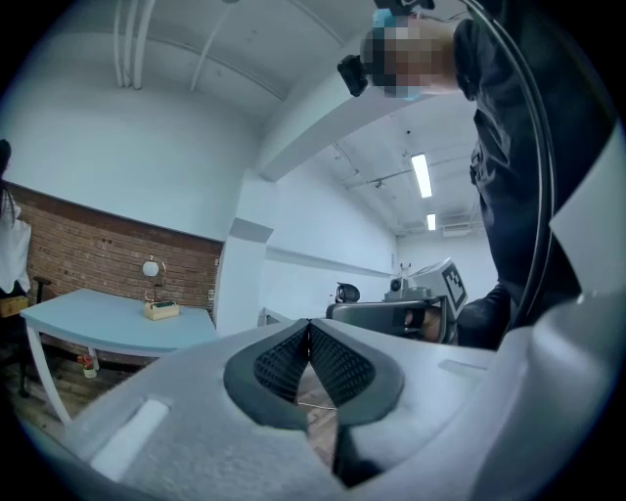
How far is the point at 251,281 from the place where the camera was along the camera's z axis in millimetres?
1416

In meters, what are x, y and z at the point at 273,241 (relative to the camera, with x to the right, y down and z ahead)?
(-0.477, -0.114, 1.765)

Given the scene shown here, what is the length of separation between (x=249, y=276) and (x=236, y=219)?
572mm

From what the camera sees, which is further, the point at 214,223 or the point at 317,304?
the point at 317,304

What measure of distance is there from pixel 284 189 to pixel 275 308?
1594mm

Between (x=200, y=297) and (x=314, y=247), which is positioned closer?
(x=200, y=297)

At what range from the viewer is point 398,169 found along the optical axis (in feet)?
7.983

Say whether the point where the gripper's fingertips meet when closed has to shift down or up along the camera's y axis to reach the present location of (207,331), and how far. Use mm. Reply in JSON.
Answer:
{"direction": "down", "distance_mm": 462}

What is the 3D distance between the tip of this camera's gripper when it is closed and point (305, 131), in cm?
120.8

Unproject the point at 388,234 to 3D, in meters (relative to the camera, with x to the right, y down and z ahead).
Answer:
(2.597, -0.552, 4.685)

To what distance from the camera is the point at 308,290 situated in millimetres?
2234

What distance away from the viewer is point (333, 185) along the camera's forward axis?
264.9 cm

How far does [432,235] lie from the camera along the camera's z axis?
4.472 metres

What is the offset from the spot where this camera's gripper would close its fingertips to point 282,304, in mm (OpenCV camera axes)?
(-414, 676, 1782)

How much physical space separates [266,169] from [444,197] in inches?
163.82

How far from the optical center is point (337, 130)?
2.830 feet

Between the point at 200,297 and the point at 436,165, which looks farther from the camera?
the point at 436,165

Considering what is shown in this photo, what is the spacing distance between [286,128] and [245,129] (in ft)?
2.474

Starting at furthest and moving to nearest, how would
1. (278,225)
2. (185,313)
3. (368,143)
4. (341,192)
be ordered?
1. (341,192)
2. (368,143)
3. (278,225)
4. (185,313)

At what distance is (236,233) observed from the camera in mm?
1313

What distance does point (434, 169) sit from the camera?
7.292 ft

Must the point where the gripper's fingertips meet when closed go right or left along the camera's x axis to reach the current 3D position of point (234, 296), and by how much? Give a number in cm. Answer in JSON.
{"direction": "left", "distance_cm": 75.4}

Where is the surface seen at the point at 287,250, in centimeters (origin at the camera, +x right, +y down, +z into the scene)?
(-33.2, 0.6, 190.9)

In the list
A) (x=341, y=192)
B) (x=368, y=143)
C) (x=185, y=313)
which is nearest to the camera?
(x=185, y=313)

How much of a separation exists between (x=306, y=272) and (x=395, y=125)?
8.598 feet

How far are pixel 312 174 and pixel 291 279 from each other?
1711 mm

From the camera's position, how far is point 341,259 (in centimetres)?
270.7
